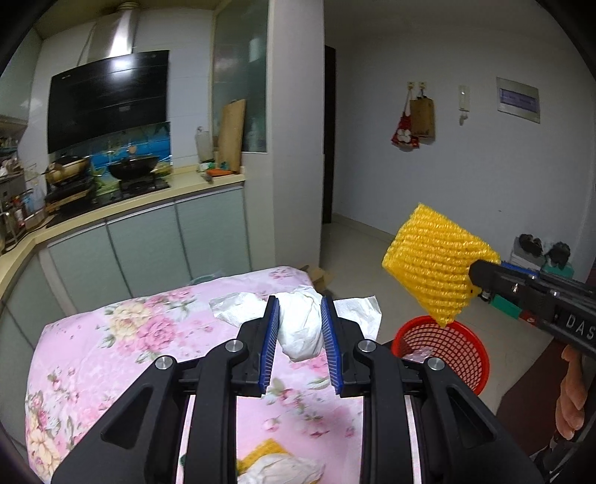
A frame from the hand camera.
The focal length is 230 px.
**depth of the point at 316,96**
About 92.9 centimeters

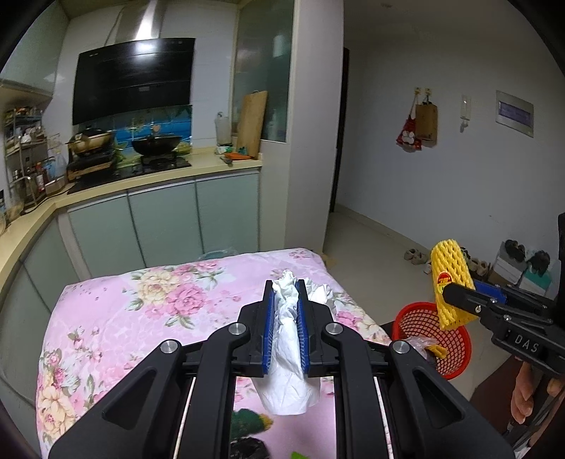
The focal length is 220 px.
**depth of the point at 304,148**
About 99.7 centimeters

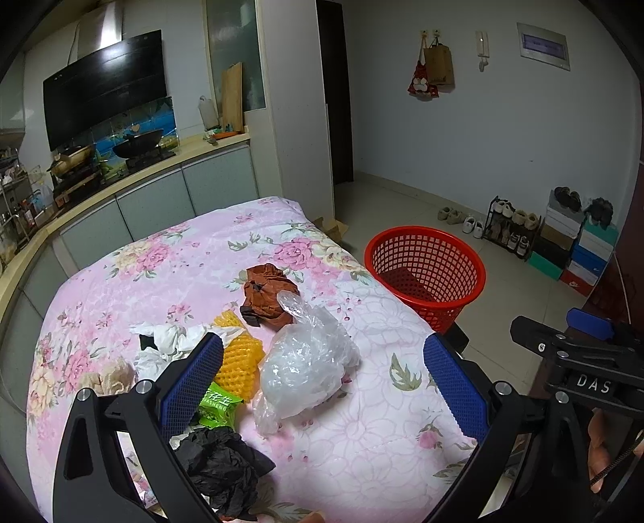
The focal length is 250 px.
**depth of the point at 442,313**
About 31.9 centimeters

